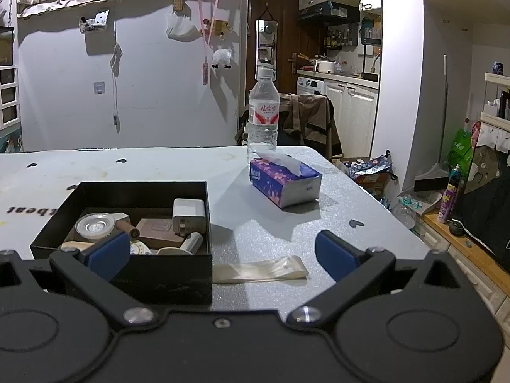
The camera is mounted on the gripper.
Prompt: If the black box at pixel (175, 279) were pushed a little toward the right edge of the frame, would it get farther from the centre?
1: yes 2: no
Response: 2

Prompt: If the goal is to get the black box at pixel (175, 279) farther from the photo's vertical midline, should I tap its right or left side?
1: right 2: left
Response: 1

